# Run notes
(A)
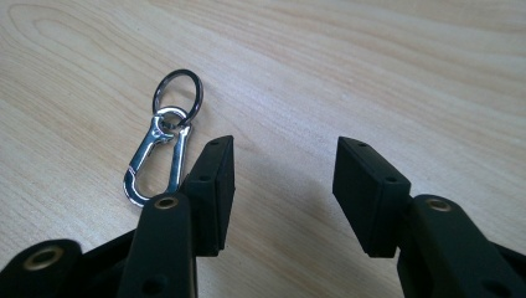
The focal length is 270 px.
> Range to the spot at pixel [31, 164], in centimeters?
12.6
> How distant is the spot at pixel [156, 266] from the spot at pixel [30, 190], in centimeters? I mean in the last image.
11.3
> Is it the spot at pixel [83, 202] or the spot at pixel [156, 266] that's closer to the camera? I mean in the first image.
spot at pixel [156, 266]
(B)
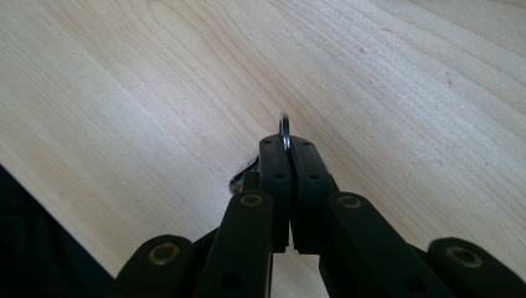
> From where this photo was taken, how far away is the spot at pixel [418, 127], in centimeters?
14.1
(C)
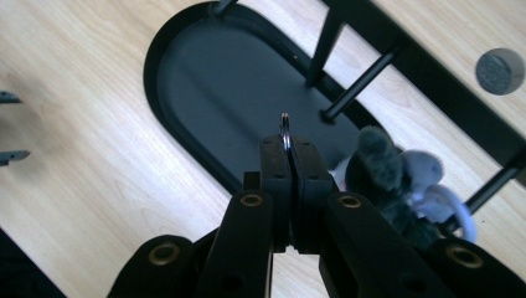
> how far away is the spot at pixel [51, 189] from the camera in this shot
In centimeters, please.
31.6
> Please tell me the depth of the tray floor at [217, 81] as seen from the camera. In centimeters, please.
30.2
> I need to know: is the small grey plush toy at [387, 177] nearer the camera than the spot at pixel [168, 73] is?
yep
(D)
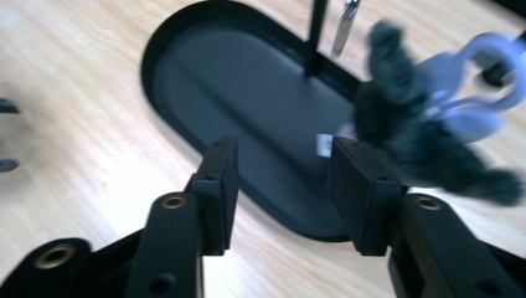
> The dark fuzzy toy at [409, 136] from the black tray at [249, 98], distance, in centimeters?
18.5
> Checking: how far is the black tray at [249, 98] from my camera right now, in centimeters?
29.1
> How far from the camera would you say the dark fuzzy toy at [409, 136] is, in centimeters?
13.6
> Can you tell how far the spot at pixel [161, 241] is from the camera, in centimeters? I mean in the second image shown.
6.0
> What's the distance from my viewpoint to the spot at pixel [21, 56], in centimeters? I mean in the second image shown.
16.4
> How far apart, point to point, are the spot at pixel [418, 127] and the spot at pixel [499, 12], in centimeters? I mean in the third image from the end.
6.7
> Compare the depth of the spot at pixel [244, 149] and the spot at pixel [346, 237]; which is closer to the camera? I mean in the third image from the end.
spot at pixel [346, 237]
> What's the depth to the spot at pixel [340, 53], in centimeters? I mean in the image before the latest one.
29.9
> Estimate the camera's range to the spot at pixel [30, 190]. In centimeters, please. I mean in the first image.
12.2
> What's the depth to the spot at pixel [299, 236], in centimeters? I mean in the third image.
8.3
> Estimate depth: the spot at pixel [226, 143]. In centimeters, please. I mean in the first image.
9.2
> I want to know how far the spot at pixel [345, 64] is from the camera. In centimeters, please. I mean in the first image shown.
14.3
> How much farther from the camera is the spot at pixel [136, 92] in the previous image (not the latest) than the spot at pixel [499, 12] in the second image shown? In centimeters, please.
17.7
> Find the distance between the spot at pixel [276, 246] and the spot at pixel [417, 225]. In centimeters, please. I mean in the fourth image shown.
21.0
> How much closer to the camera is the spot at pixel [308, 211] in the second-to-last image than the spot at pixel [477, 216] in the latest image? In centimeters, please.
17.2
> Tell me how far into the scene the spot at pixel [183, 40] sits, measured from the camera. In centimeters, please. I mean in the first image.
15.0
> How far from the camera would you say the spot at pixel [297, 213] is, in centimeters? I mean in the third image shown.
8.2
